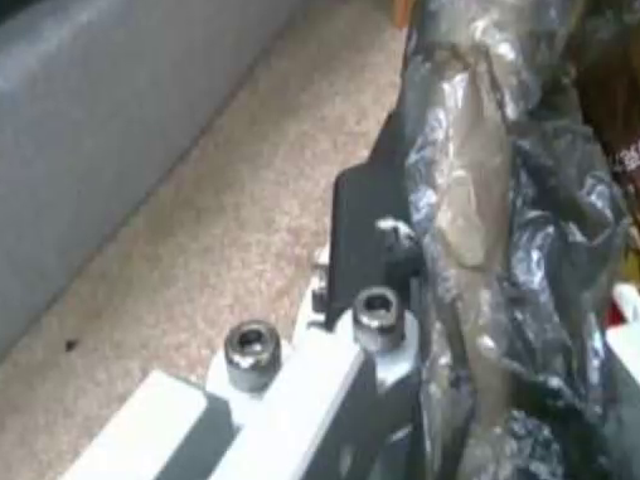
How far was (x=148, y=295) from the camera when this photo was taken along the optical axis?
0.404m

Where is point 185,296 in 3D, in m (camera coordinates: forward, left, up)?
(0.405, 0.086, -0.027)

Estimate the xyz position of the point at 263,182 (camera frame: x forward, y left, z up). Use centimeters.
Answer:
(45.4, 4.1, 3.3)

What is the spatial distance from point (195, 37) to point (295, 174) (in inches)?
4.09

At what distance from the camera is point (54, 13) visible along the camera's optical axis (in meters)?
0.324

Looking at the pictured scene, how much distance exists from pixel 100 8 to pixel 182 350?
0.529ft

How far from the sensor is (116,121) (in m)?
0.386

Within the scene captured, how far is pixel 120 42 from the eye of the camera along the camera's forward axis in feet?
1.191

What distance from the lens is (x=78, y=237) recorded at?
1.298 ft

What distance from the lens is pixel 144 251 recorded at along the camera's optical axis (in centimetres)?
42.0

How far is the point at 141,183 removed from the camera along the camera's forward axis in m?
0.428

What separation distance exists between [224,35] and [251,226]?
108 millimetres

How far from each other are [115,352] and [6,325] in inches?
2.46

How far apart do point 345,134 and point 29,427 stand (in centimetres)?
26.3

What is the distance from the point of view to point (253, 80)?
1.655 ft

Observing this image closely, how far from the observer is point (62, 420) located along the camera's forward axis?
0.363m

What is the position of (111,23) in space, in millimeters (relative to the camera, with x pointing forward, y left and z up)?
(352, 120, 94)
